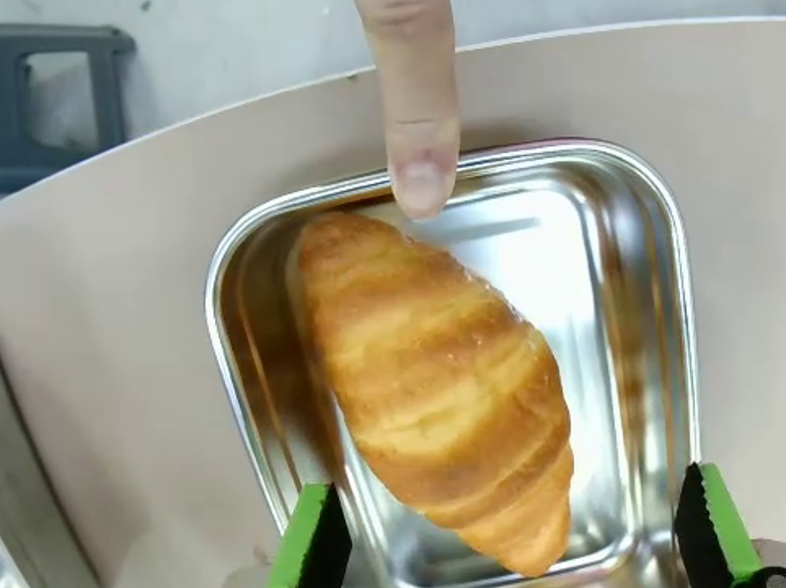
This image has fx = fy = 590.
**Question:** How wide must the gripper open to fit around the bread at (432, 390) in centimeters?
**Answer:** 6.4

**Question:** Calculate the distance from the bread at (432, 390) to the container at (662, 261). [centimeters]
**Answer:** 7.3

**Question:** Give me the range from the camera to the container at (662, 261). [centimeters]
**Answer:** 15.6

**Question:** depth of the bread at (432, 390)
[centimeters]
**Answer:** 16.5

